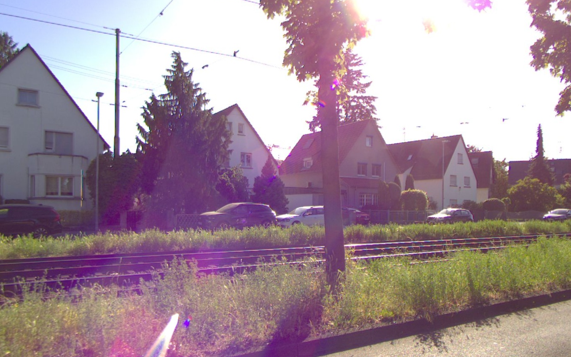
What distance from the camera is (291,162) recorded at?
152 feet

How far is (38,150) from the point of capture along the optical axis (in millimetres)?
24453

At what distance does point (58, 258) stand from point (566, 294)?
35.0 feet

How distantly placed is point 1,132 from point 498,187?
62.3 metres

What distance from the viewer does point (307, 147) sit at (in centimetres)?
4673

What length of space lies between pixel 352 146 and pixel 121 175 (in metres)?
24.5

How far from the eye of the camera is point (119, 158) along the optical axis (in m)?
22.4

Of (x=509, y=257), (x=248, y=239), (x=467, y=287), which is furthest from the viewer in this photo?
(x=248, y=239)

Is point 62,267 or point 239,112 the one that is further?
point 239,112

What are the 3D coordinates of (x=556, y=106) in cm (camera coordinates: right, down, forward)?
(706, -179, 1146)

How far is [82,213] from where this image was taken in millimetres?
21774

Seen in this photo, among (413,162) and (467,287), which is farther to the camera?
(413,162)

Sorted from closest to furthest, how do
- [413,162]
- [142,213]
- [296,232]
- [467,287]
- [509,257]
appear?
[467,287], [509,257], [296,232], [142,213], [413,162]

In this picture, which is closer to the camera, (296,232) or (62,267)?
(62,267)

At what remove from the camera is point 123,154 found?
2267 cm

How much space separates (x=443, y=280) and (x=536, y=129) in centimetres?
7689

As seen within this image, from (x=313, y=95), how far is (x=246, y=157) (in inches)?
1218

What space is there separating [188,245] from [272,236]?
10.2ft

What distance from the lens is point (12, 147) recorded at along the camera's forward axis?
24.8 metres

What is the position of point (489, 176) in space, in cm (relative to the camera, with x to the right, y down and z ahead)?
(3266, -21, 6948)

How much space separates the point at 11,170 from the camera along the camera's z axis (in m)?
24.7

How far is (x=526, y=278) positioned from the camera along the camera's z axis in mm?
7175

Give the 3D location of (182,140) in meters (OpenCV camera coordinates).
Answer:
(-6.70, -2.37, 26.62)
